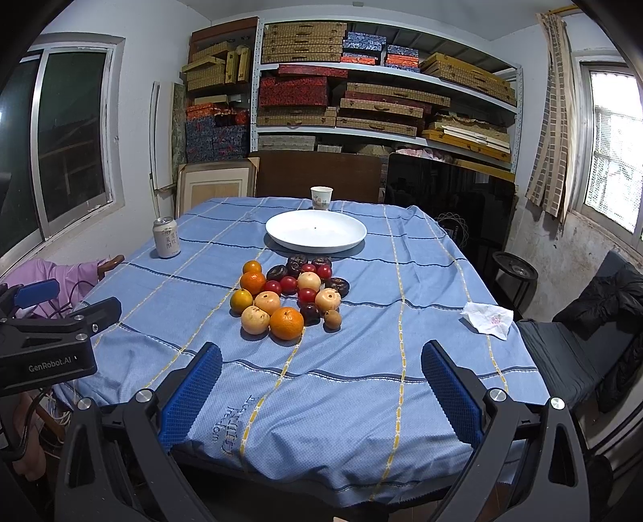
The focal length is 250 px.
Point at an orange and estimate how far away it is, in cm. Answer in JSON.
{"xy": [286, 321], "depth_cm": 32.1}
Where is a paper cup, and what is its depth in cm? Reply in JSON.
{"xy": [320, 194], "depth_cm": 76.8}
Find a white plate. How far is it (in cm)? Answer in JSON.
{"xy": [300, 231], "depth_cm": 65.7}
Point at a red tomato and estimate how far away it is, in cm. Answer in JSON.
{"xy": [289, 283], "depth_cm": 42.2}
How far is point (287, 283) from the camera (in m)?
0.42
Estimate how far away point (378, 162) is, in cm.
146.5
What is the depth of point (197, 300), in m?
0.39
